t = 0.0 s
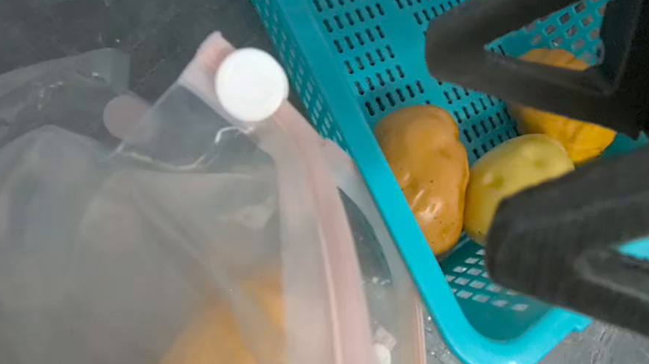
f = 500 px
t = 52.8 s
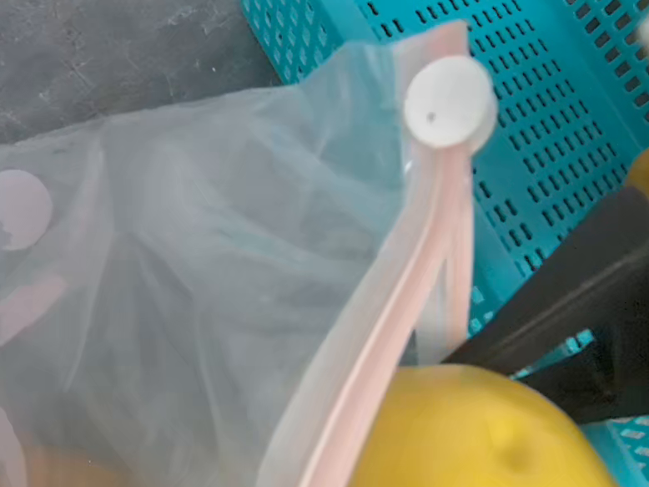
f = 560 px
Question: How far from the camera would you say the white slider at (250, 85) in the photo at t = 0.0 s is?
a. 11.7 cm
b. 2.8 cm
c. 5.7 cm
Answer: a. 11.7 cm

